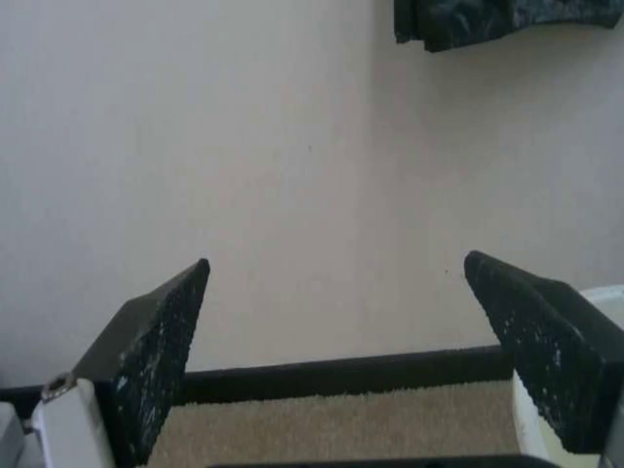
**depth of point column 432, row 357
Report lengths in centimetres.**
53.2 cm

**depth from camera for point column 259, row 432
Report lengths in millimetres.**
515 mm

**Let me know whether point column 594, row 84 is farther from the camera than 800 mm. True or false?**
False

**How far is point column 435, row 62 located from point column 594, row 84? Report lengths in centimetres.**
19.8 cm

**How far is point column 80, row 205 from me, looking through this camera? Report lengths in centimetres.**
45.9 cm

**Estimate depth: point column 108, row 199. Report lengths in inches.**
17.9 in

